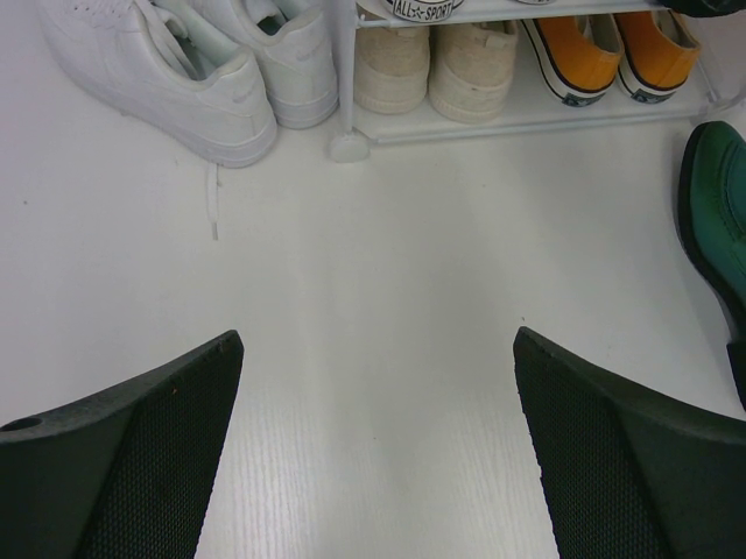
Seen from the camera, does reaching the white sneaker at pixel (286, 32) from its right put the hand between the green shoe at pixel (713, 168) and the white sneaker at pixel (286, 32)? yes
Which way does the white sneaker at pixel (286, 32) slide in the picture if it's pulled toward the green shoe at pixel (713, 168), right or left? right
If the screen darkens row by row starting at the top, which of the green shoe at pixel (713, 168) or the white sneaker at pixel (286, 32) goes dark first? the white sneaker
